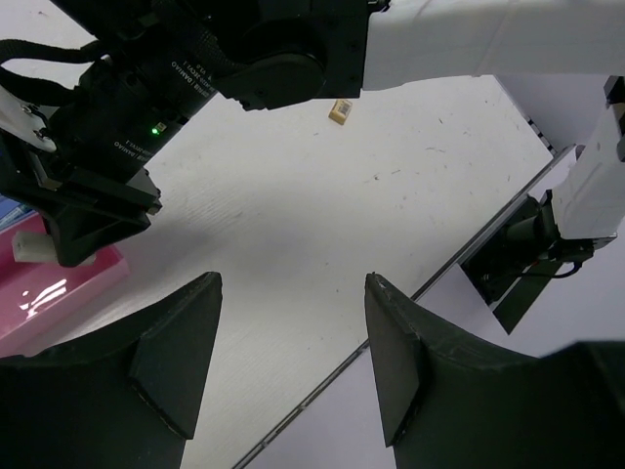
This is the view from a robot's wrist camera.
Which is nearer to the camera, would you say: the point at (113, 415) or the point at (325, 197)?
The point at (113, 415)
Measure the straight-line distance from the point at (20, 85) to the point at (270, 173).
290 millimetres
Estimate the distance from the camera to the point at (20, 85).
212 millimetres
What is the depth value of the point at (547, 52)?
194 millimetres
